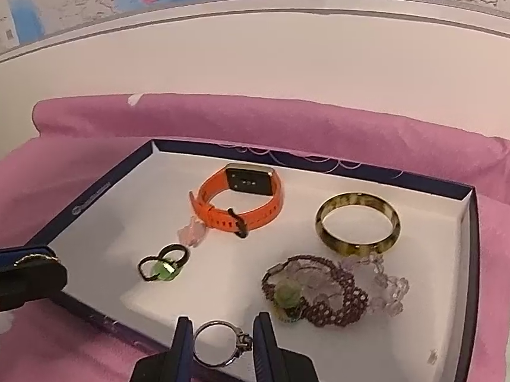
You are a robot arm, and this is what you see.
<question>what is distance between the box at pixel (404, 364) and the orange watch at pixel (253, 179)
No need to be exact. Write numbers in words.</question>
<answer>Eighteen centimetres.</answer>
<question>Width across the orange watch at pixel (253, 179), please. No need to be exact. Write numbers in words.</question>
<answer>Seven centimetres.</answer>
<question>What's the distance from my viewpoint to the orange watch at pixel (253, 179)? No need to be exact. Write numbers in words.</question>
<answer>Twenty-nine centimetres.</answer>
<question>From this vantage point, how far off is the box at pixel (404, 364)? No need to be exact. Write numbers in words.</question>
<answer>Seventeen centimetres.</answer>
